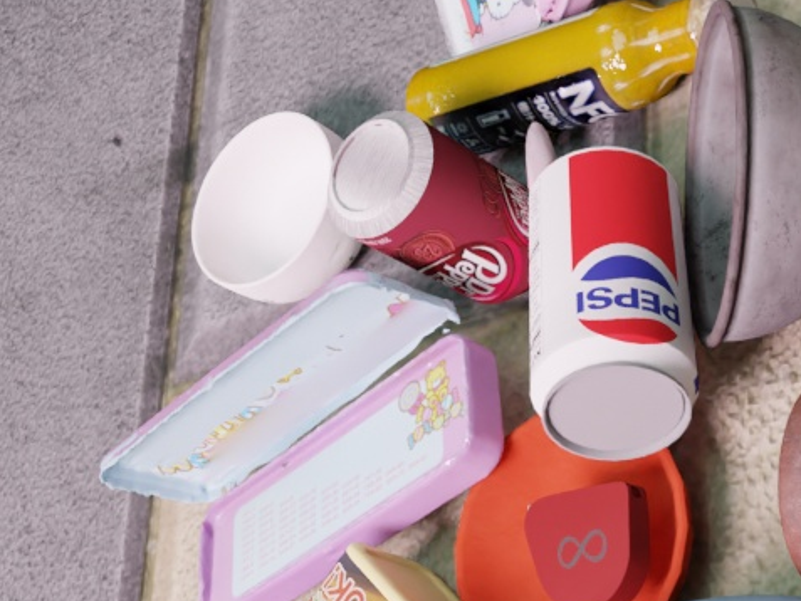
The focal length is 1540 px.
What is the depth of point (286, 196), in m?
0.823
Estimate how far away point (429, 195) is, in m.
0.711
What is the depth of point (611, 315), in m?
0.637
